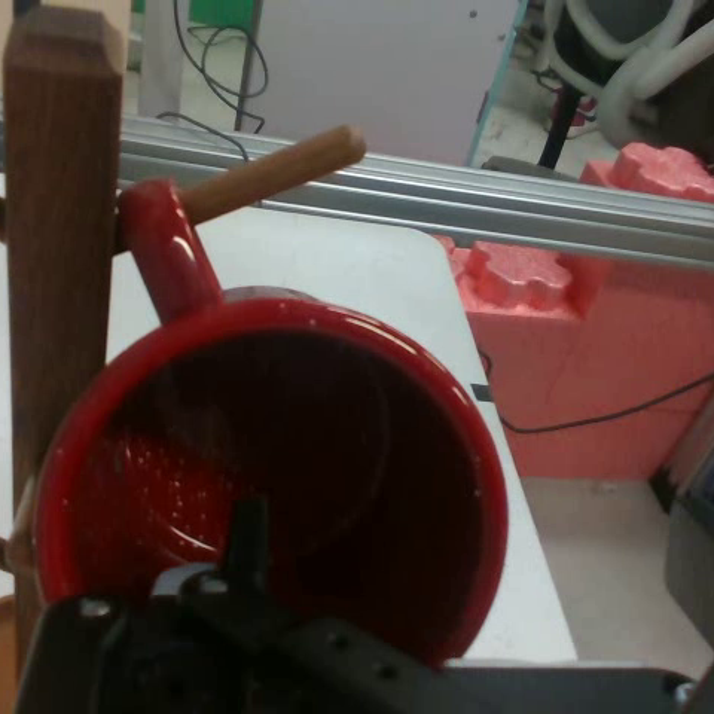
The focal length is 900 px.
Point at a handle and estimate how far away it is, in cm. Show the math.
Position in the image: (155, 229)
Endpoints: (137, 263), (196, 235)
Size in the image = sqrt((196 - 137)^2 + (263 - 235)^2) = 65 px
Physical size: about 1.5 cm
Distance from the camera = focal length * physical size / size in the image = 900 * 1.5 / 65 = 20.8 cm
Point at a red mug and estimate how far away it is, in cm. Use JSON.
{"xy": [280, 394], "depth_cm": 25.8}
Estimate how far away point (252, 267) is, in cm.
70.2
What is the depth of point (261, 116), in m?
1.163
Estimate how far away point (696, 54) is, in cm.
137.2
